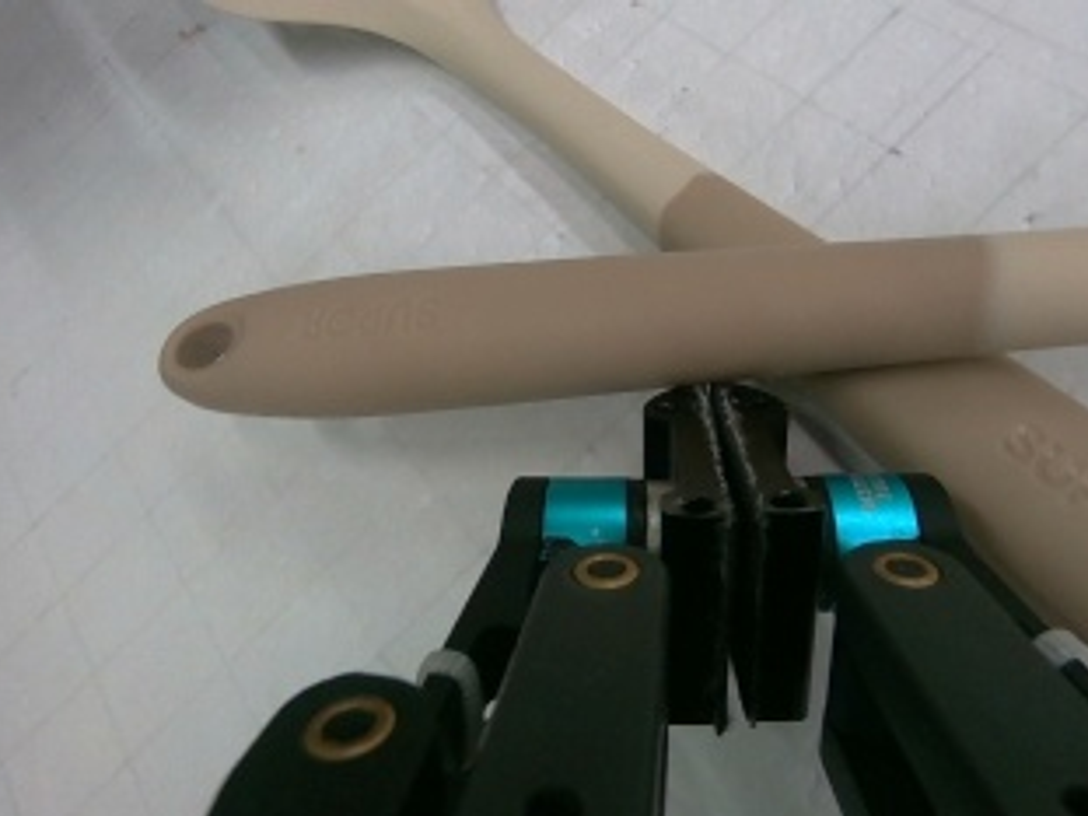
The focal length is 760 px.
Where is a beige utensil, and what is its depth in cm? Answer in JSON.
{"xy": [414, 341], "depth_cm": 10.8}
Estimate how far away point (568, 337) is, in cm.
9.1
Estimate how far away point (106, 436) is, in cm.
16.2
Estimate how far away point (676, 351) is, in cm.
8.8
